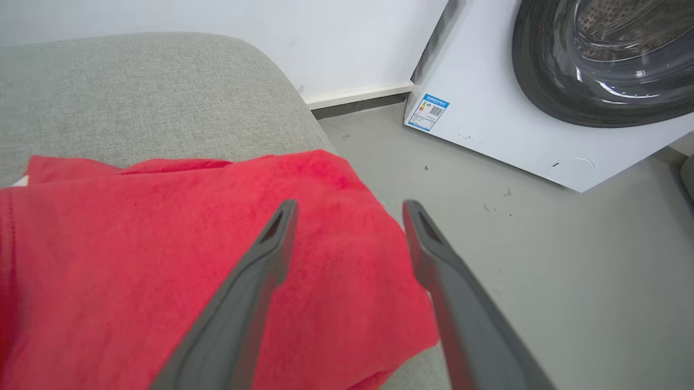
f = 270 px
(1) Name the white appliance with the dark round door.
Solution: A front-loading washing machine
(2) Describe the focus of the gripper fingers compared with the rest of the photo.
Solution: The gripper fingers look soft and blurred, while the scene behind them is sharper.
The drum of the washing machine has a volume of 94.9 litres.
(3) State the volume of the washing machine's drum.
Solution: 94.9 litres
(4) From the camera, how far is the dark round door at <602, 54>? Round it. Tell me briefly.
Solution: Along the camera's viewing axis, the dark round door at <602, 54> is 53 centimetres out.
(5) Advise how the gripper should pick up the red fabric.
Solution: Pinch a raised fold between the fingers and lift slowly so the fabric doesn't slip or snag.
